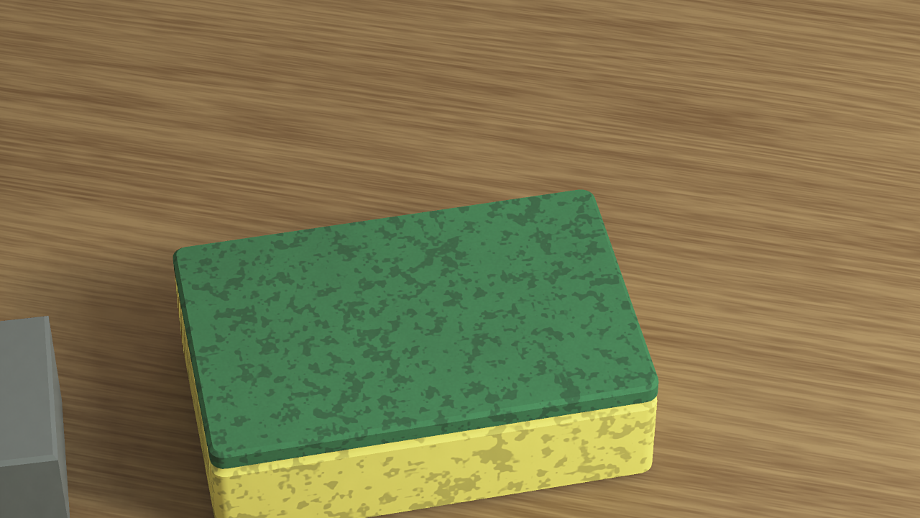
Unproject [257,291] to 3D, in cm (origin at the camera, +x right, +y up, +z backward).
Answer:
(-5.1, -0.8, -67.3)

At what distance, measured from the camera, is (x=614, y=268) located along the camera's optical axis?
679 mm

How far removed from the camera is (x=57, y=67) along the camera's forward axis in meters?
0.78

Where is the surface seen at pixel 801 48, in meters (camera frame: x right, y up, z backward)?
(0.101, 0.062, -0.790)

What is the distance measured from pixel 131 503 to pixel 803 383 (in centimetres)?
17.6

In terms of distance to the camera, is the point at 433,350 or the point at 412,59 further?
the point at 412,59

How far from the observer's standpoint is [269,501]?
65.1 cm

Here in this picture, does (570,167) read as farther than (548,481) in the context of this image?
Yes

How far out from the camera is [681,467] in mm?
677

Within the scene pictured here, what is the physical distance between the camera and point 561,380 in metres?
0.65

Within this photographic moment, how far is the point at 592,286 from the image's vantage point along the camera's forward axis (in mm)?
674

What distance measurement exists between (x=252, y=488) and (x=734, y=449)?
125 millimetres

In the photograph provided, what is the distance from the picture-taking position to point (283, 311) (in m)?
0.67

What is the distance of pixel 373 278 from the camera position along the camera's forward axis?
67.6 centimetres

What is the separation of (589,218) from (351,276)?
64mm

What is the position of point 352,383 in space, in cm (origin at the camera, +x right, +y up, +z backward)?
(-2.6, -3.0, -65.2)

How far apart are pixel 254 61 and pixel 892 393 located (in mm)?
216

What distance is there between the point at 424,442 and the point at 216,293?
0.224 feet

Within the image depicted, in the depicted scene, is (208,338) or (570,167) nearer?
(208,338)

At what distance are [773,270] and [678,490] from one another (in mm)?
83

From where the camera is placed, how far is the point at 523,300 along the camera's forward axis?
67.1cm
